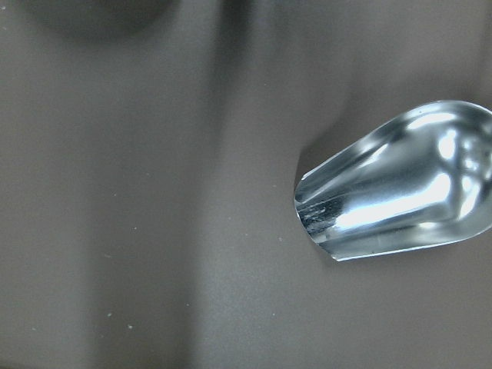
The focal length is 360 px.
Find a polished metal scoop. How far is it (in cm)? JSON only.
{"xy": [407, 188], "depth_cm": 25.4}
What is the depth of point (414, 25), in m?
0.26
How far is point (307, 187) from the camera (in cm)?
26.3
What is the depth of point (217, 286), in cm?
28.6
